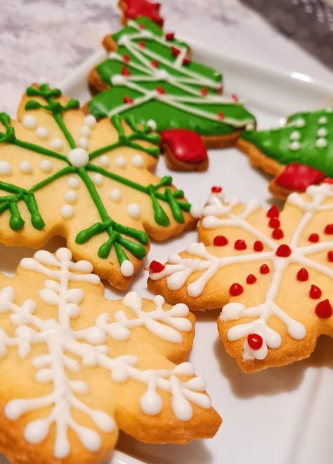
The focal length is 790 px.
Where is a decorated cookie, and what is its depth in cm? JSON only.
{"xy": [164, 86], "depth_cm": 32.6}
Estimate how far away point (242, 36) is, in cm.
42.1
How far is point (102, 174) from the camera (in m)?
0.285
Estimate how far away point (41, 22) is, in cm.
37.4
